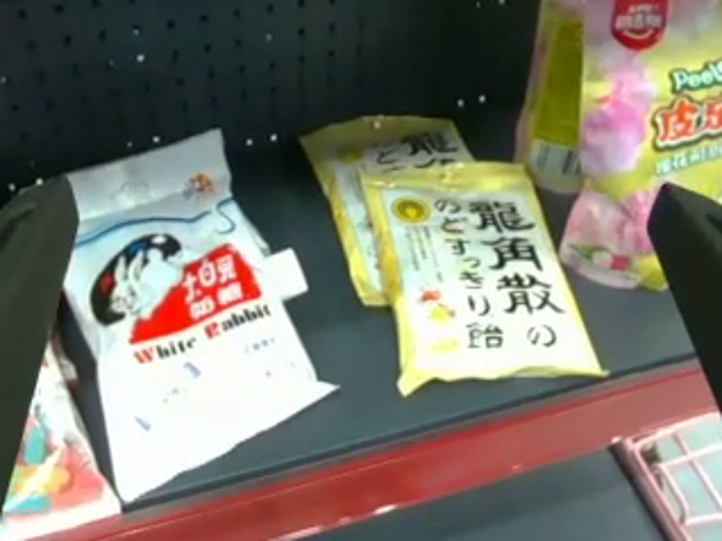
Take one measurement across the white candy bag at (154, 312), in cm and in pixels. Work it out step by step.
Physical span ≈ 12.0 cm
Edges: (88, 343), (262, 264)
Span in pixels = sqrt((262 - 88)^2 + (343 - 264)^2) = 191 px
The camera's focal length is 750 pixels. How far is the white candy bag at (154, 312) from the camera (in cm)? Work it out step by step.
Depth = focal length * physical span / span in pixels = 750 * 12.0 / 191 = 47.1 cm
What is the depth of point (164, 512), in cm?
43.0
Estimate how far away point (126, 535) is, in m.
0.427
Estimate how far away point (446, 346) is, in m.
0.476
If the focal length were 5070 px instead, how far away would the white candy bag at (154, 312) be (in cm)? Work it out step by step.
Depth = focal length * physical span / span in pixels = 5070 * 12.0 / 191 = 318.5 cm
